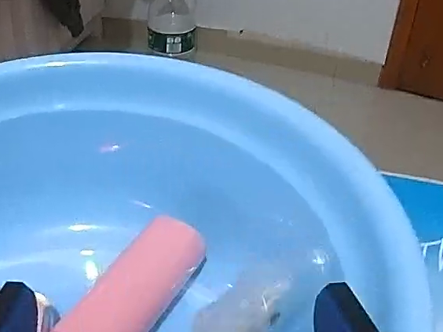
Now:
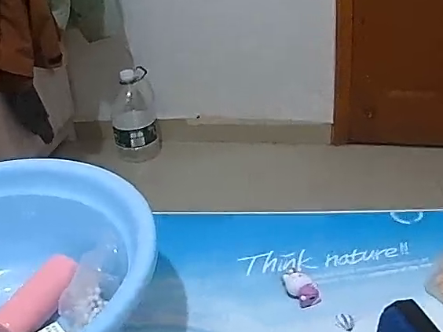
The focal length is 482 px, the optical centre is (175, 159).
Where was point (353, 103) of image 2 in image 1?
[410, 47]
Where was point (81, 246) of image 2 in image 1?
[209, 208]
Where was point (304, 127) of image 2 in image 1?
[352, 62]
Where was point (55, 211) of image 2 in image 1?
[171, 145]
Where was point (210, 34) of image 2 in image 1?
out of view
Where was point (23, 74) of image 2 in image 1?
out of view
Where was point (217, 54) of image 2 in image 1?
out of view
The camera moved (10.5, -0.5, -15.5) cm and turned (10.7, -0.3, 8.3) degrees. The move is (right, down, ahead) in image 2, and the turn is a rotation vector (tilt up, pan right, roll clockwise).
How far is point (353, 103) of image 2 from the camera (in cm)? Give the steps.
Match in image 1: (410, 47)
Lens distortion: too large to triangulate
Depth by eye ≈ 163.5 cm
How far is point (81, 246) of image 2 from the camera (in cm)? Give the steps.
Match in image 1: (209, 208)
Lens distortion: small
Corrected for the turn = (209, 208) rotated by (-10.7, 0.3, -8.3) degrees = (226, 296)
Parallax in x = 226 − 81 = 145 px
Pixels from centre = 226 − 175 = 51 px
Depth = (focal length × move right − pixels from centre × move ahead) / parallax = (482 × 10.5 − 51 × (-15.5)) / 145 = (5061 − (-790.5)) / 145 = 5851.5 / 145 = 40.4 cm
